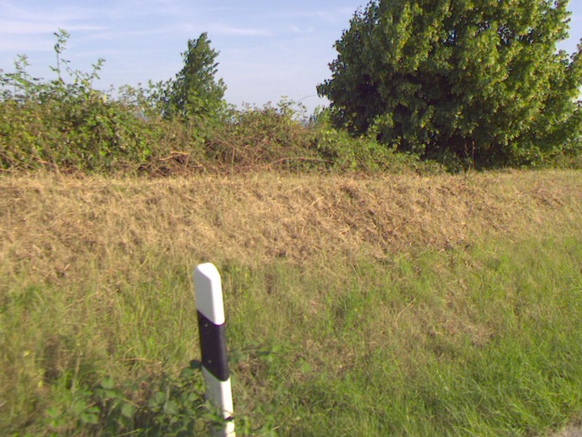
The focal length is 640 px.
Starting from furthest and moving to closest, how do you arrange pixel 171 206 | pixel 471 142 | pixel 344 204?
pixel 471 142
pixel 344 204
pixel 171 206

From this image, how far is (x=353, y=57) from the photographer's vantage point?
566 inches

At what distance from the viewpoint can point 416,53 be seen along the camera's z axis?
1214 cm

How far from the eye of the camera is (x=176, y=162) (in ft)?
25.6

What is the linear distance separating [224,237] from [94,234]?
98 cm

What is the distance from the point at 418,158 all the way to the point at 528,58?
9.19 feet

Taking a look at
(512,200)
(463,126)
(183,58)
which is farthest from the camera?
(183,58)

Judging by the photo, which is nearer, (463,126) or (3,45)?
(3,45)

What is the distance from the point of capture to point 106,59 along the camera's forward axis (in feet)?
25.4

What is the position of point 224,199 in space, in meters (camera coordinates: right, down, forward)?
(-0.53, -0.15, 5.11)

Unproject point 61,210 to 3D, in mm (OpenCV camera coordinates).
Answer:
(-1520, -54, 4185)

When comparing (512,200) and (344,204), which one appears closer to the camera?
(344,204)

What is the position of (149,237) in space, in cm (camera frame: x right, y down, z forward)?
(-95, 12, 429)

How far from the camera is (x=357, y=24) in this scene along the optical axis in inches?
566

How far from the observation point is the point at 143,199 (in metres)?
4.66

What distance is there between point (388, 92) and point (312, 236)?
8062 millimetres

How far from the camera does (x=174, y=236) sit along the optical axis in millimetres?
4406

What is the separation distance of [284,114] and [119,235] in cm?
531

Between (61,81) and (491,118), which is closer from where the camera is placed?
(61,81)

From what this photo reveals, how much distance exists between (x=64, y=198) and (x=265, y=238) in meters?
1.53

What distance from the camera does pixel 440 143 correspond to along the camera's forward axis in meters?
13.3

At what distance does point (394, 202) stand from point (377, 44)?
23.4ft

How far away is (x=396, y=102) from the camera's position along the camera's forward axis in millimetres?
12588
